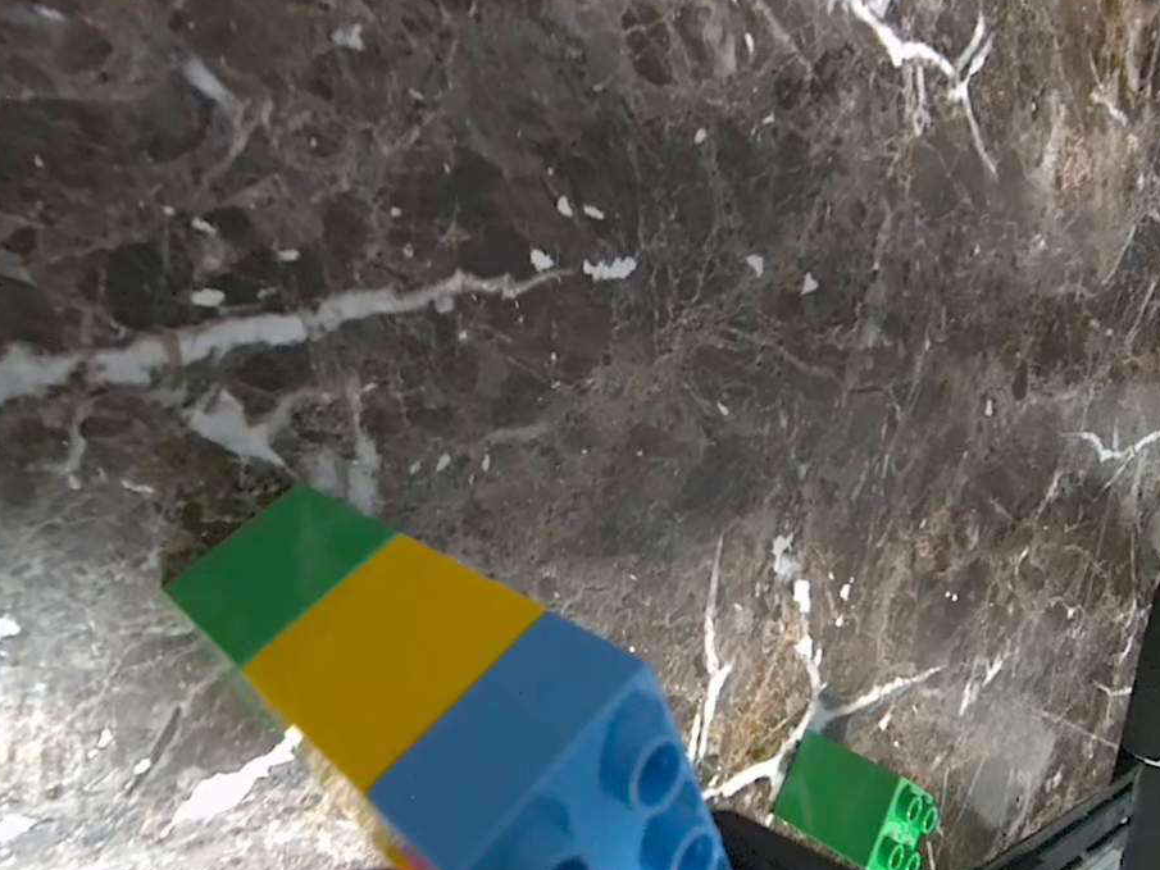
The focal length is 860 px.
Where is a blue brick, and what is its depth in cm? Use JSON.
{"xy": [542, 798], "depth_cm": 9.6}
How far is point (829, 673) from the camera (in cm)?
32.3
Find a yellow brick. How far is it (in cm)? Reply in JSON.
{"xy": [371, 664], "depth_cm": 12.2}
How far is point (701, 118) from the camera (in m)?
0.224
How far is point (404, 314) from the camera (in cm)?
17.8
